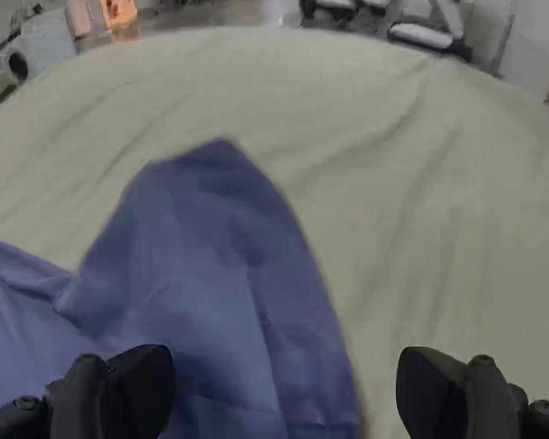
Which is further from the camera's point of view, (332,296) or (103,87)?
(103,87)

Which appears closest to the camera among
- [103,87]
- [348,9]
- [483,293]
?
[483,293]

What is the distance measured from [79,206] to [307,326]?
0.742 feet

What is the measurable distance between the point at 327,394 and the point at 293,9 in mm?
4654

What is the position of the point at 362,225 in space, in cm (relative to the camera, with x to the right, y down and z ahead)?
(6.4, 0.4, 18.3)

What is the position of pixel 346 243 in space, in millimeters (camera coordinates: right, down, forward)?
(49, 16, 174)

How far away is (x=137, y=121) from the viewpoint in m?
0.289

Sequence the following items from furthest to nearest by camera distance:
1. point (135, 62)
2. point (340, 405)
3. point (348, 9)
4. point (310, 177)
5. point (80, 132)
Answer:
point (348, 9), point (135, 62), point (80, 132), point (310, 177), point (340, 405)

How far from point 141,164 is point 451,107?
420 mm

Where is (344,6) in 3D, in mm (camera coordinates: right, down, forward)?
(790, -2549, 2380)

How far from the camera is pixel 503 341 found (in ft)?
0.392

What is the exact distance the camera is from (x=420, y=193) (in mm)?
202

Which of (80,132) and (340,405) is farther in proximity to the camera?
(80,132)

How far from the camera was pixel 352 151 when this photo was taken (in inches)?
9.31

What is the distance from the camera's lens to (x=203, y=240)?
171 millimetres

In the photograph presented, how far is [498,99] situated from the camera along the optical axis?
0.372m

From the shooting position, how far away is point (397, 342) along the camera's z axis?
13.0 cm

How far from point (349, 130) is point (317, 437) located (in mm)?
265

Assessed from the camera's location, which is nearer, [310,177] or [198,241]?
[198,241]

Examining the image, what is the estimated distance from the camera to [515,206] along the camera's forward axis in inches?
7.56

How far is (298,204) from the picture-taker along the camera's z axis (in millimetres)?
197

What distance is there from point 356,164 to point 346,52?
0.369 metres

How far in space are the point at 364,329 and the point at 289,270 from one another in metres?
0.059
